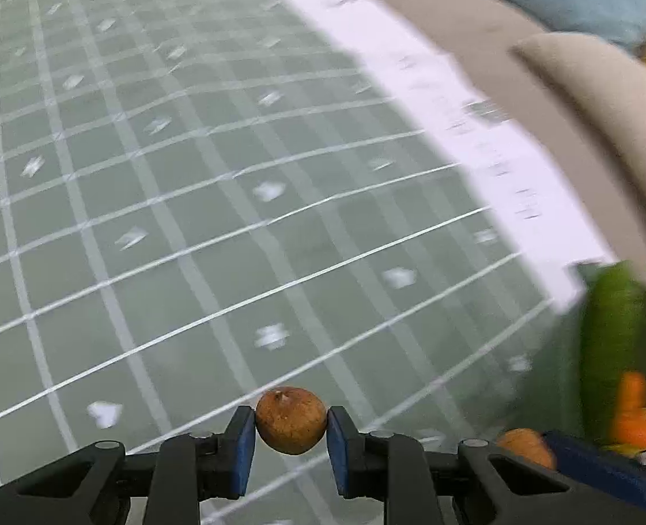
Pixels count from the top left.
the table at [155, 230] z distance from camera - 252 mm
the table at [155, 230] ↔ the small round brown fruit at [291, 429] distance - 167 mm
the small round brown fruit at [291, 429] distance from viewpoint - 136 mm
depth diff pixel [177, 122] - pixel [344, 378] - 70 mm
